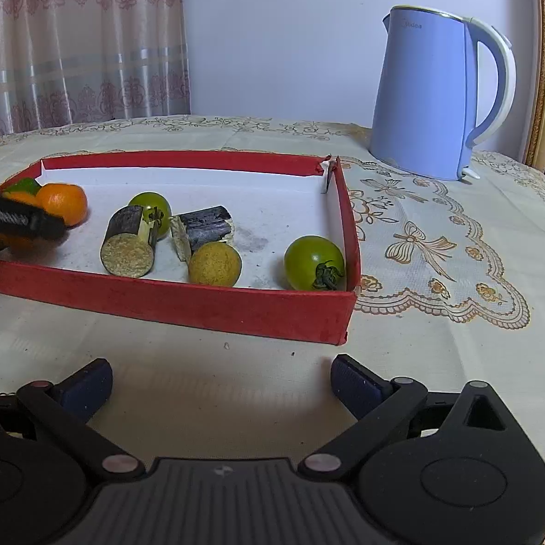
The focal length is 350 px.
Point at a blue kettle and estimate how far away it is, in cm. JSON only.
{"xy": [426, 131], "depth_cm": 35.1}
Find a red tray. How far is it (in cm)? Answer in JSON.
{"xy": [318, 317], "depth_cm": 15.6}
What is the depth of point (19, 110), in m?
0.828
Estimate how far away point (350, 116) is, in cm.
96.4
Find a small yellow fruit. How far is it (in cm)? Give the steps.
Position in the image: (216, 262)
Edges: (189, 261), (241, 265)
Size in pixels = √((241 - 189)² + (265 - 261)²) = 52 px
Physical size ≈ 2.9 cm
Distance from the camera = focal length × physical size / size in pixels = 350 × 2.9 / 52 = 19.5 cm
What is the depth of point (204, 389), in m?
0.149
